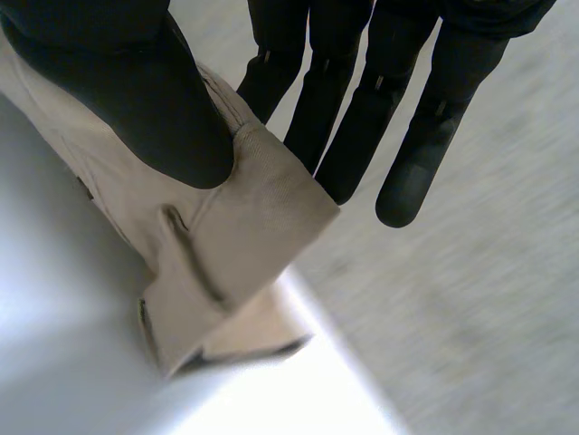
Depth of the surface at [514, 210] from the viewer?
487 mm.

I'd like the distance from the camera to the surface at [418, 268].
522 mm.

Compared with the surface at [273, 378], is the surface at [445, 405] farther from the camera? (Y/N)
Y.

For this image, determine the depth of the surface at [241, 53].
642 mm.

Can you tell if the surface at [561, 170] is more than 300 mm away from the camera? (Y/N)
Y.

